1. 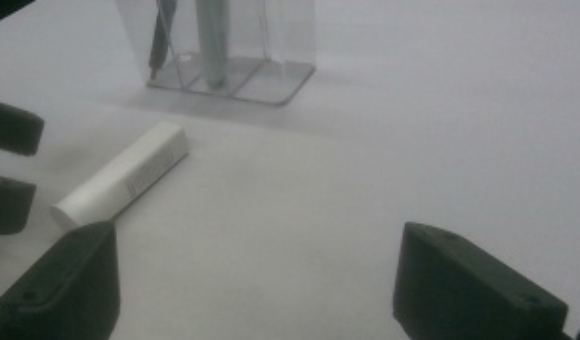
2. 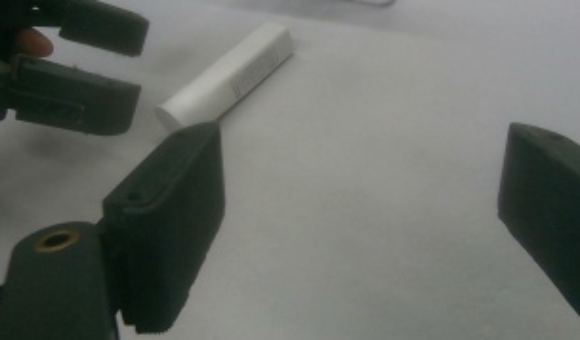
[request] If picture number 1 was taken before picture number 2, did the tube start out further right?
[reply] No
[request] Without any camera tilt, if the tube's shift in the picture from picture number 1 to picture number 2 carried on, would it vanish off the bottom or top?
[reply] Top
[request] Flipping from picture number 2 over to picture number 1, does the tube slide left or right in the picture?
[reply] Left
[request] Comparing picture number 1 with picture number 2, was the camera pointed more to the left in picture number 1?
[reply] No
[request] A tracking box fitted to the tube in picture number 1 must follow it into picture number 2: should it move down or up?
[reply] Up
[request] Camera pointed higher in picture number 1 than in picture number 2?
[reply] Yes
